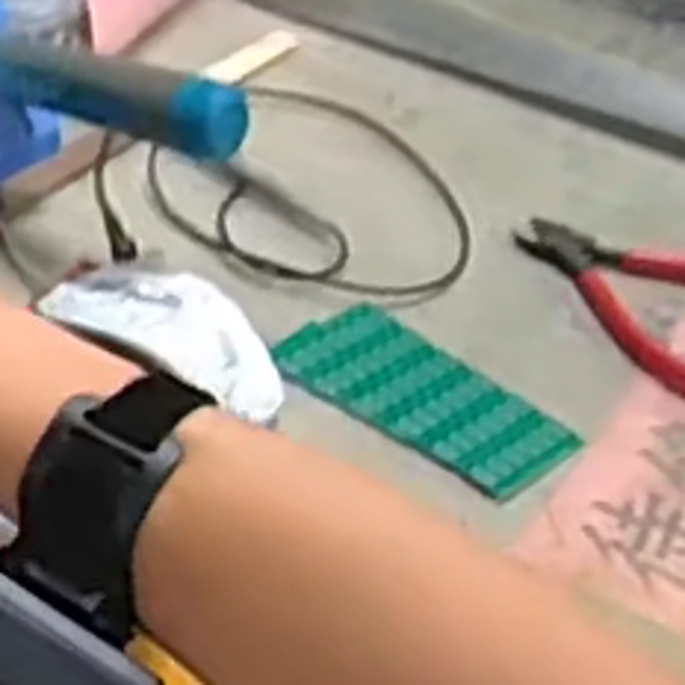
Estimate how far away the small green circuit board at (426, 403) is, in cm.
71.0
